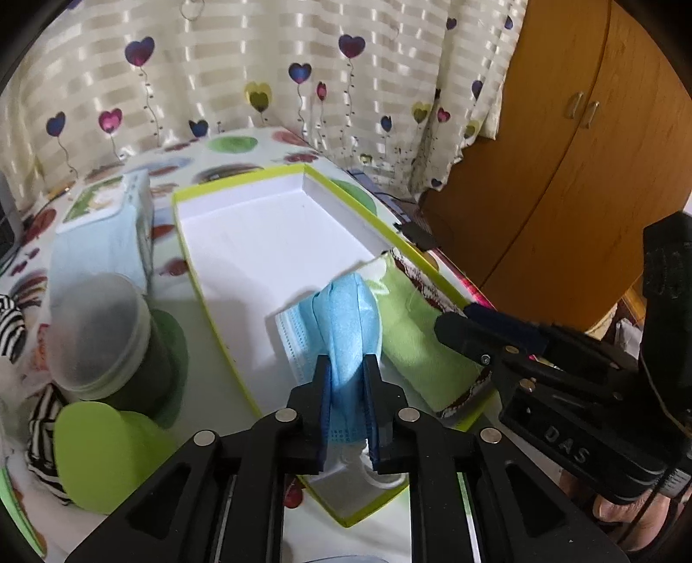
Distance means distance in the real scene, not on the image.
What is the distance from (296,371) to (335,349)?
2.8cm

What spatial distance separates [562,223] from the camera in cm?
56.9

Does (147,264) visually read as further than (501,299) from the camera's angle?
No

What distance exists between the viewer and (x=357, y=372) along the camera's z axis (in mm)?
114

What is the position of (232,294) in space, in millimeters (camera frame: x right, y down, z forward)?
(-82, 0, 182)

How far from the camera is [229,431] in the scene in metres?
0.126

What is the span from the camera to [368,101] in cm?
53.9

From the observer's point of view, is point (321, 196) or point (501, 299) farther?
point (501, 299)

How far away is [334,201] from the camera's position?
0.839ft

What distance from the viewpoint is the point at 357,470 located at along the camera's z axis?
0.393ft

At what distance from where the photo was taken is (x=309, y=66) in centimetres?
36.6

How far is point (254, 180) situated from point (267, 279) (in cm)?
12.2

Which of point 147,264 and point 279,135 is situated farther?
point 279,135

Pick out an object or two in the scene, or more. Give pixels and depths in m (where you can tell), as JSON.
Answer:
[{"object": "frosted lid", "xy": [100, 338]}, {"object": "folded blue face mask", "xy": [341, 320], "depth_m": 0.123}]

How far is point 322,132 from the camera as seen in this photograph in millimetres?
561

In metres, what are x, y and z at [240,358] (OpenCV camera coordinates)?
(-0.065, 0.040, 0.154)

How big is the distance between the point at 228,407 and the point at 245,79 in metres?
0.570

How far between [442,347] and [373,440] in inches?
3.55
